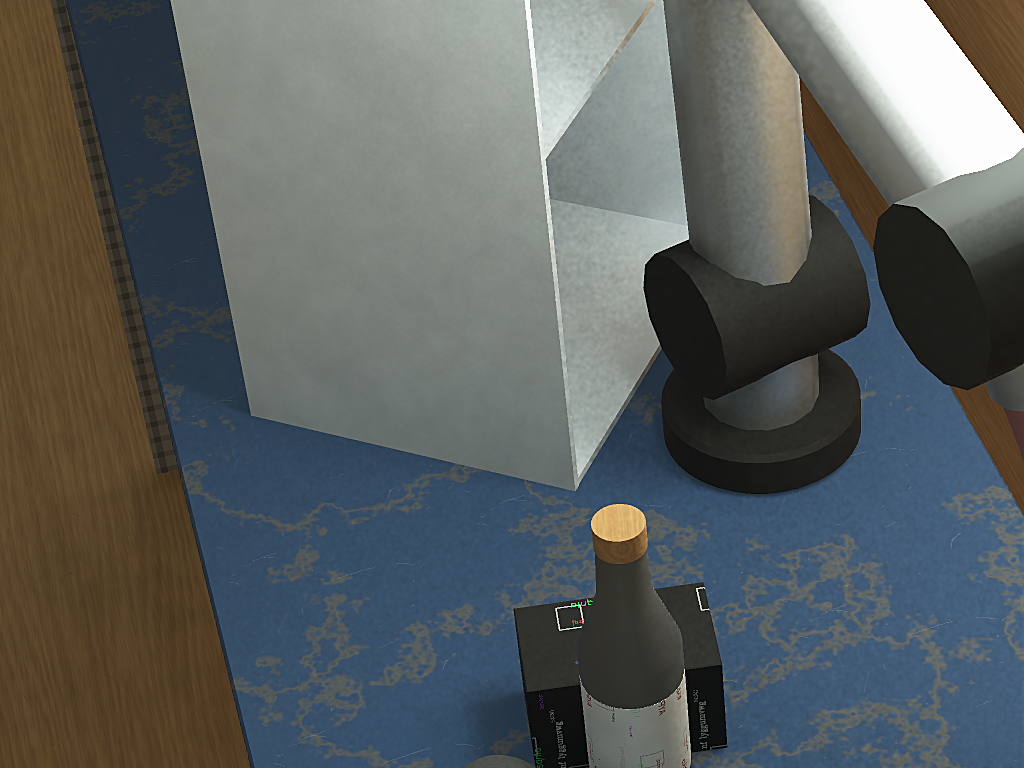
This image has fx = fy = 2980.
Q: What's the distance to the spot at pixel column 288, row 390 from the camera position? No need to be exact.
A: 2.0 m
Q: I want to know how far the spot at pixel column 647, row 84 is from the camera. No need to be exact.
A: 2.1 m
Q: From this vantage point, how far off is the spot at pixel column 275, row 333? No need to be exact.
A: 2.0 m
